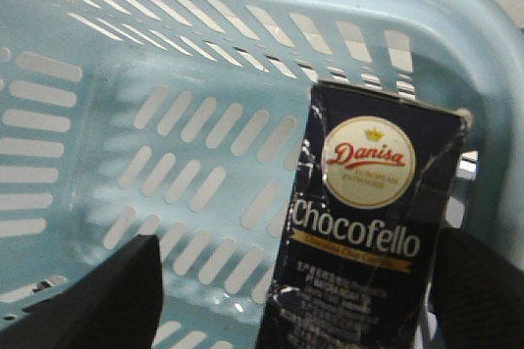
[request] Fingertip proximity: the basket seen at (129, 124) or the cookies seen at (359, 251)?
[reply] The cookies is nearer.
